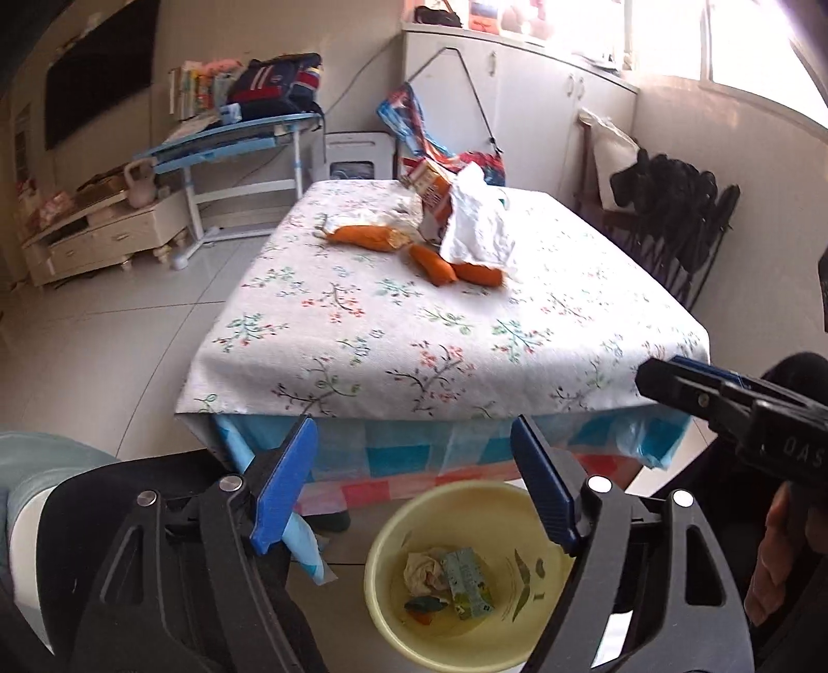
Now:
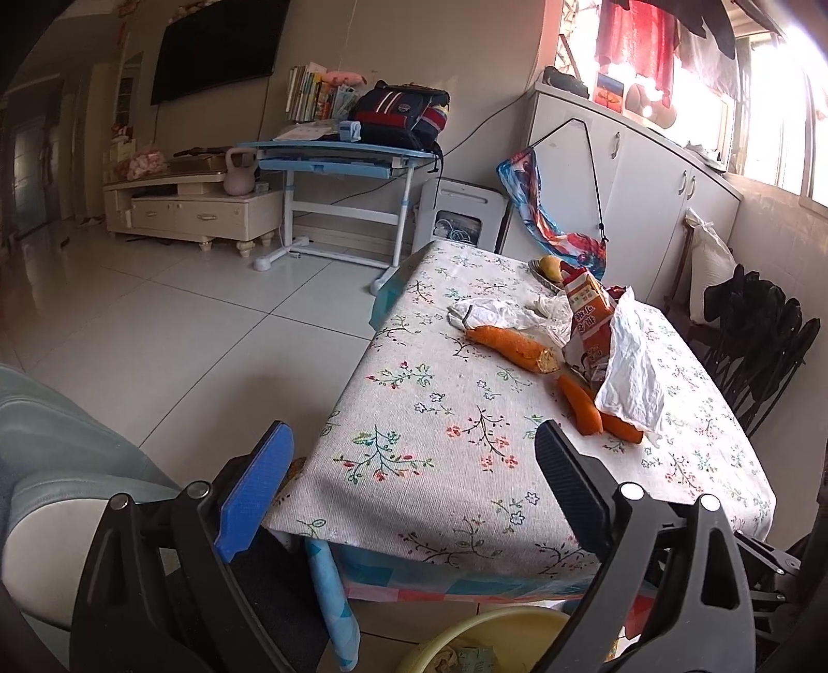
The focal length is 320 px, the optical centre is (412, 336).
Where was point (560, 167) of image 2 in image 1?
[439, 95]
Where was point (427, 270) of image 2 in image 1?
[300, 205]
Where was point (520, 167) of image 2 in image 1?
[400, 104]
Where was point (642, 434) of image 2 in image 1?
[499, 273]
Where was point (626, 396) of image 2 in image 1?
[473, 245]
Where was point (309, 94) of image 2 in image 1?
[189, 91]
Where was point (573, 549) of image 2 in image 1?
[431, 374]
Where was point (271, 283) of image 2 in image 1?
[193, 277]
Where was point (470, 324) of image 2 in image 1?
[329, 230]
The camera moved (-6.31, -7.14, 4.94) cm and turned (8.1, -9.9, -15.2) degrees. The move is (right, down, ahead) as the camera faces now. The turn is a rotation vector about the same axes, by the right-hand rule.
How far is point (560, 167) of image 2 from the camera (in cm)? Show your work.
In image 1: (439, 95)
Lens distortion: too large to triangulate
Estimated depth ≈ 105.6 cm
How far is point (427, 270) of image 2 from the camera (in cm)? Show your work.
In image 1: (300, 205)
Lens distortion: too large to triangulate
Estimated depth ≈ 43.5 cm
